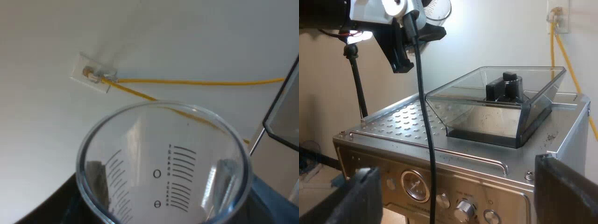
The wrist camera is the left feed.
What distance is the spot at pixel (189, 73) from the camera at? Answer in cm. No need to be exact. Format: JSON Answer: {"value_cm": 87}
What distance is the bean hopper at (285, 112) from the camera at? Answer in cm. No need to be exact. Format: JSON Answer: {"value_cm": 19}
What distance is the spot at pixel (109, 88) from the camera at? Answer in cm. No need to be exact. Format: JSON Answer: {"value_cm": 83}
What distance is the spot at pixel (35, 55) from the camera at? Answer in cm. No need to be exact. Format: JSON Answer: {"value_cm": 77}
What distance is the spot at pixel (9, 195) from the camera at? Answer in cm. No need to be exact. Format: JSON Answer: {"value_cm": 83}
What distance is the spot at pixel (154, 31) from the camera at? Answer in cm. No need to be exact. Format: JSON Answer: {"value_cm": 81}
From where this photo was taken, how far away is the spot at pixel (242, 122)? Answer in cm. No need to be exact. Format: JSON Answer: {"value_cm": 95}
In three-dimensional space, how far apart are the bean hopper at (285, 112) and the spot at pixel (35, 55)? Answer in cm. No need to be exact. Format: JSON Answer: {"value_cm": 73}
